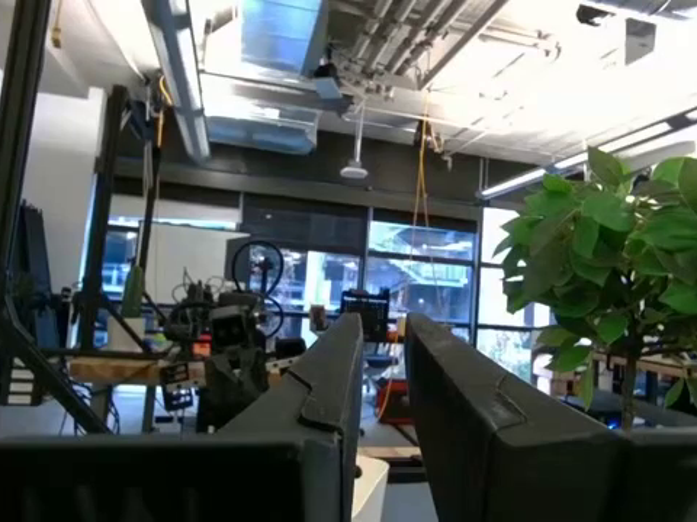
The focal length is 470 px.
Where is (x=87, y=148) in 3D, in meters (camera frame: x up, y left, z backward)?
(0.897, 2.080, -3.777)

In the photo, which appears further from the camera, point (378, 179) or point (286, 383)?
point (378, 179)

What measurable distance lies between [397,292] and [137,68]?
3085 millimetres

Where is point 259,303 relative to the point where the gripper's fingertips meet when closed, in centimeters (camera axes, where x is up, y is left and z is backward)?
(-4.3, 13.8, -57.2)

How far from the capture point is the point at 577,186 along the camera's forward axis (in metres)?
0.36

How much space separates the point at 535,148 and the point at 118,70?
3725 mm

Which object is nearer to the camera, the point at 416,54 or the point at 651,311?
the point at 651,311

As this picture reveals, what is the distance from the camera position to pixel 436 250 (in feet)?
16.12

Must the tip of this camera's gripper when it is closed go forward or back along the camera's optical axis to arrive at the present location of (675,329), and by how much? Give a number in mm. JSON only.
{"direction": "forward", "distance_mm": 212}

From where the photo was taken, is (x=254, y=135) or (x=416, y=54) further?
(x=254, y=135)

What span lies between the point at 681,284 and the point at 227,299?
52.5 centimetres

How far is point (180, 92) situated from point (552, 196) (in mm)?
3332

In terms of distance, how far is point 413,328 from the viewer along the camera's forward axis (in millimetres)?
97

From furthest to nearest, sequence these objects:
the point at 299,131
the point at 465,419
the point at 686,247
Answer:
1. the point at 299,131
2. the point at 686,247
3. the point at 465,419

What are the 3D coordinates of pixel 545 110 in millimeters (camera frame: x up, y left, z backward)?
(1231, -1611, -3881)

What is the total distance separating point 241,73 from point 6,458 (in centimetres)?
395.9

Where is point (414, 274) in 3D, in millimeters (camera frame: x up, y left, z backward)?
(-142, -674, -4882)

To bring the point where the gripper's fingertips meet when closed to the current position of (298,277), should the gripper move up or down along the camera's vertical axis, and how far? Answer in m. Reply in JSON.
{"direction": "down", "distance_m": 0.149}

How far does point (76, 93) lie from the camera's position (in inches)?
150.71

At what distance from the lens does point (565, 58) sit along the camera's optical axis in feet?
10.41

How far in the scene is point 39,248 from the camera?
3.49 meters

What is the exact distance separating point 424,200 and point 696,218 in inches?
184.40

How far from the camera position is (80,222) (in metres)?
3.68

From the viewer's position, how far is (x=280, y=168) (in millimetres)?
4772

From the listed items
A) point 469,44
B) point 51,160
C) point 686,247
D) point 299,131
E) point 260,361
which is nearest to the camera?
point 686,247

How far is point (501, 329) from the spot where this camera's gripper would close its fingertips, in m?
5.16

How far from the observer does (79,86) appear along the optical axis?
12.559 ft
